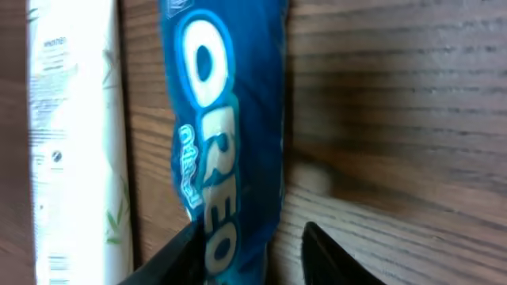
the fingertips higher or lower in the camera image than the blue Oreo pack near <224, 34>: lower
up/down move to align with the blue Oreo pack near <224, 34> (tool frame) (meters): 0.068 up
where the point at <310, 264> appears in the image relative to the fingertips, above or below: below
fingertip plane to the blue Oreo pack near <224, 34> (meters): 0.019
